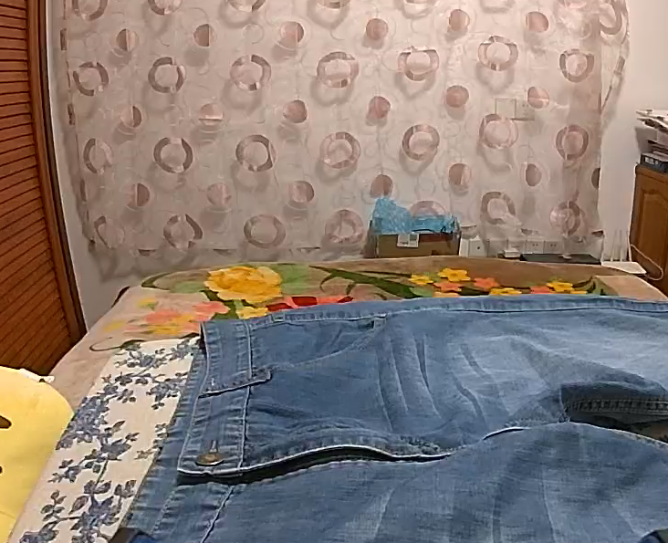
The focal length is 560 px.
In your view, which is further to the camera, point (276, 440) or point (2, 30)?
point (2, 30)

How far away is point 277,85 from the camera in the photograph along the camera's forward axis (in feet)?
6.911

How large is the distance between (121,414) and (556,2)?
2237 mm

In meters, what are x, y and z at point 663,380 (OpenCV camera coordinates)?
(0.294, 0.088, 0.432)

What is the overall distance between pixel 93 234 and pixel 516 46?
6.176 feet

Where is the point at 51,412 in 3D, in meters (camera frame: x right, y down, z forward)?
(-0.359, 0.160, 0.626)

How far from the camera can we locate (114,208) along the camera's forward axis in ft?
7.304

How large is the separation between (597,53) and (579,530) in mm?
2271

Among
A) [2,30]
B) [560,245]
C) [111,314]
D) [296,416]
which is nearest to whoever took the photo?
[296,416]

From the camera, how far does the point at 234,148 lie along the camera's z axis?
2.176 meters

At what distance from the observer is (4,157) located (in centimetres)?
103.5

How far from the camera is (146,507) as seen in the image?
0.316 metres

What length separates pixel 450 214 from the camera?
227.1cm

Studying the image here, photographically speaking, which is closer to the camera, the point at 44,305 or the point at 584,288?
the point at 44,305

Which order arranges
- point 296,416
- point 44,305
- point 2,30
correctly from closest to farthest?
point 296,416, point 2,30, point 44,305

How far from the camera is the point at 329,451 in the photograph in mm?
327

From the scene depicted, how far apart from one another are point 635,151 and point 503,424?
7.607 ft

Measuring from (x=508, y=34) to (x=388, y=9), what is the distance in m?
0.481

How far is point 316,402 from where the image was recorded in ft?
1.326

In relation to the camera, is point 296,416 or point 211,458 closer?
point 211,458

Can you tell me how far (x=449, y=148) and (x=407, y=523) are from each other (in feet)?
6.821

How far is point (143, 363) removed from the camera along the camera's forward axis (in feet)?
1.710

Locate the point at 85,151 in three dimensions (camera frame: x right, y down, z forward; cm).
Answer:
(-103.0, -53.1, 214.3)
